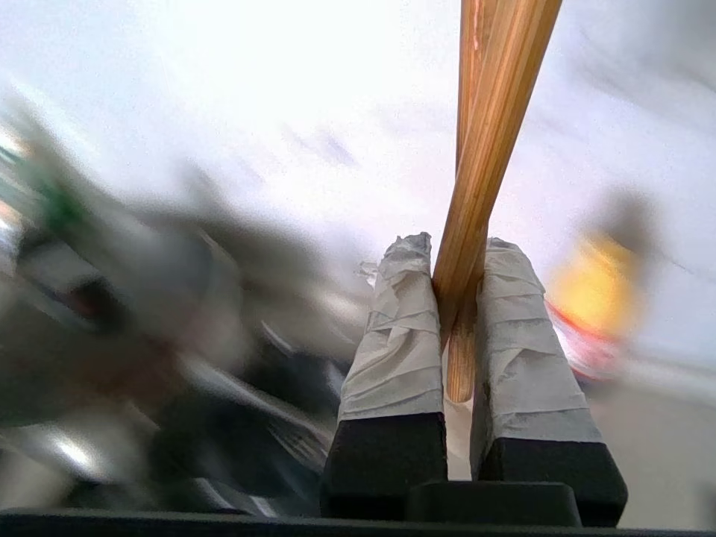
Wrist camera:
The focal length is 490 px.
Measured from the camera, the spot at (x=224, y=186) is 0.552 meters away.
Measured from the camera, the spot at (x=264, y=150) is 0.494 meters away.
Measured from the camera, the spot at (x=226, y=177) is 0.544 meters away.
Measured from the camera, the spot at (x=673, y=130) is 0.305 meters away.
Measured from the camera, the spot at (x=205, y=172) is 0.550 meters away.
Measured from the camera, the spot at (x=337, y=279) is 0.577 meters away.
